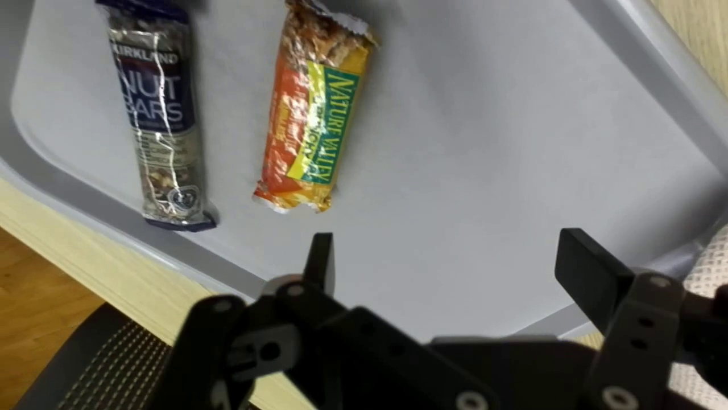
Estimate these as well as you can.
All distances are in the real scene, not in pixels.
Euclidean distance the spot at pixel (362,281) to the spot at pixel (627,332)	23.9 cm
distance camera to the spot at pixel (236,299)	10.8 cm
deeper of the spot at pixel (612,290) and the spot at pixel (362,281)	The spot at pixel (362,281)
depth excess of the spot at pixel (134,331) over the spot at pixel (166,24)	42.5 cm
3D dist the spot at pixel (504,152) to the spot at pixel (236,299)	18.0 cm
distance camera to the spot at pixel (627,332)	8.6 cm
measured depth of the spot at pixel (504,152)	23.8 cm
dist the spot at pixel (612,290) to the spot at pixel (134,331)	67.3 cm
